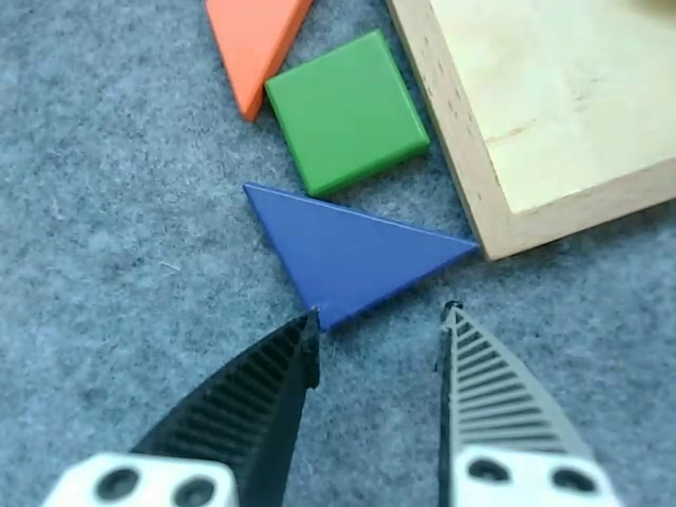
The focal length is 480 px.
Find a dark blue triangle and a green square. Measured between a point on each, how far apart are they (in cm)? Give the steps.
Dark blue triangle: at (354, 255), depth ≈ 12.3 cm
Green square: at (348, 111), depth ≈ 12.6 cm
Offset across the image ≈ 3.8 cm
Depth offset = 12.6 - 12.3 = 0.3 cm
Straight-line distance = √(offset across the image² + depth offset²) = √(3.8² + 0.3²) = 3.8 cm
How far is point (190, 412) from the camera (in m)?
0.089
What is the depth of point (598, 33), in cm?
12.7
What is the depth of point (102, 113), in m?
0.143
